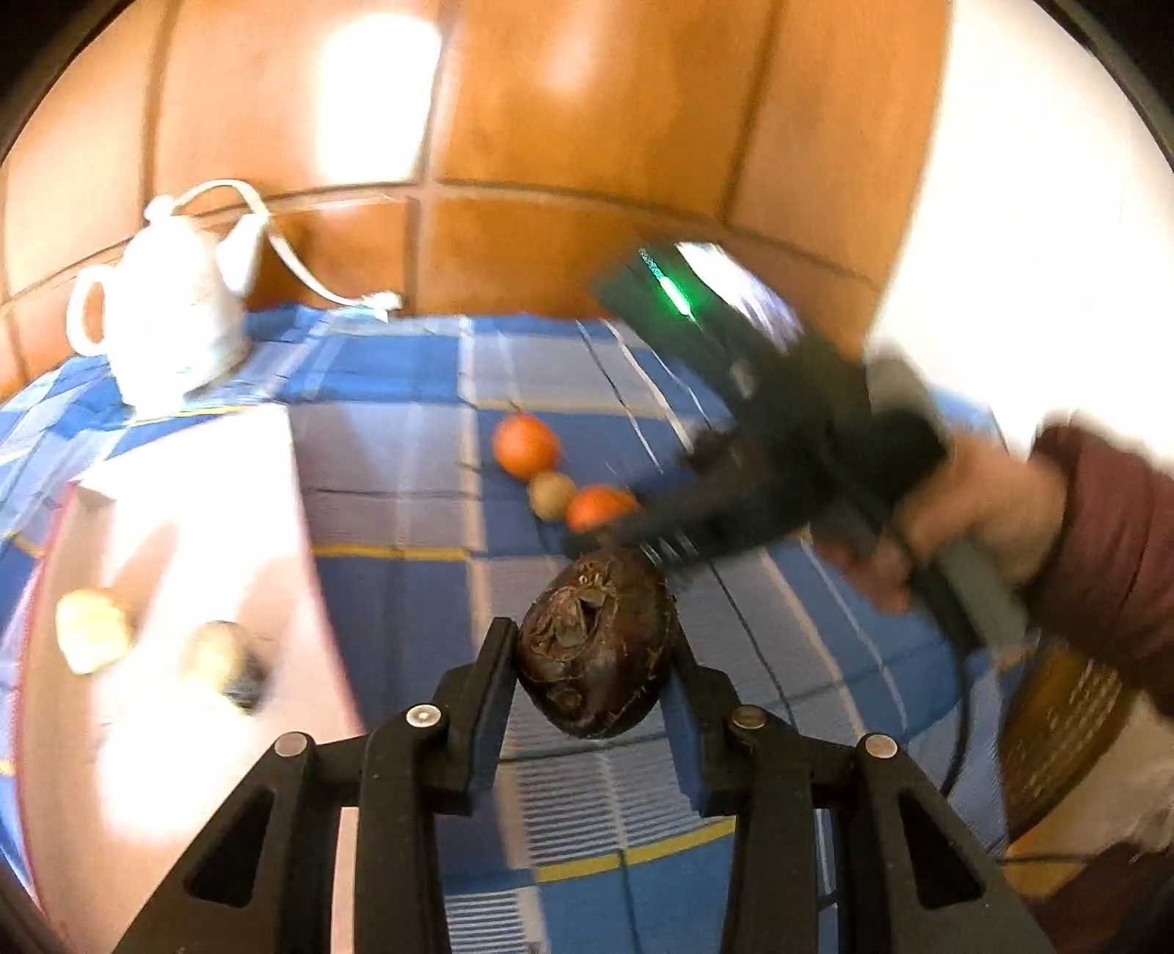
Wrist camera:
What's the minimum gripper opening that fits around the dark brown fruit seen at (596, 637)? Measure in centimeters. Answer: Close to 4.3 cm.
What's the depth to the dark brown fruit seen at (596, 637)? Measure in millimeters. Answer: The dark brown fruit seen at (596, 637) sits about 96 mm away.
